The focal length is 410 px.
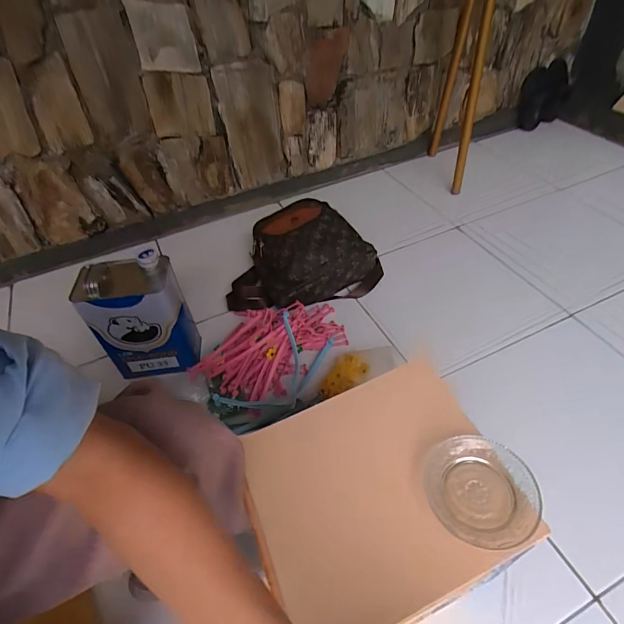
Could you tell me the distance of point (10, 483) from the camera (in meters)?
0.221

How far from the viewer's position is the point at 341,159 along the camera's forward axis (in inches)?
49.22

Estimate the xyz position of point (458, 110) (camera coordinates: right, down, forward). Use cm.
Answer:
(47.4, -65.4, 132.9)

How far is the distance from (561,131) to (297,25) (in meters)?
0.997

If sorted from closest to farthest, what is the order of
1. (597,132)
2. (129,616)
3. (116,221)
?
1. (129,616)
2. (116,221)
3. (597,132)

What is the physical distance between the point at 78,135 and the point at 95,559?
37.29 inches

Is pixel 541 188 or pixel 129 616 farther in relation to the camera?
pixel 541 188

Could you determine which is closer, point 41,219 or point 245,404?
point 245,404

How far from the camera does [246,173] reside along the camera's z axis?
118.1 cm

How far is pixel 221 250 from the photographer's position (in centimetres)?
119.6

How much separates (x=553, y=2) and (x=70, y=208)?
1.487m

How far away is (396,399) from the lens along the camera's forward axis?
20.27 inches

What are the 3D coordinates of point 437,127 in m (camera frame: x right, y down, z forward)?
(0.411, -0.604, 1.340)

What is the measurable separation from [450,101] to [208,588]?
4.656 feet

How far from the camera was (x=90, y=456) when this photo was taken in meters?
0.250

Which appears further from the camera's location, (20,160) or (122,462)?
(20,160)

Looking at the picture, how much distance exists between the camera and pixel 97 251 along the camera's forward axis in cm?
111.1

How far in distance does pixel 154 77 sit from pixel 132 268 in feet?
1.647

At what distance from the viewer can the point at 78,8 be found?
31.31 inches

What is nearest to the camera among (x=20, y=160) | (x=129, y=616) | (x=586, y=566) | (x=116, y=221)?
(x=129, y=616)

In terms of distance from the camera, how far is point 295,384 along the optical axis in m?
0.839

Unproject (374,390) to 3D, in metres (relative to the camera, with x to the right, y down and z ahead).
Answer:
(0.080, 0.102, 0.527)

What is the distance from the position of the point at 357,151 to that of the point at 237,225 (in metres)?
0.453
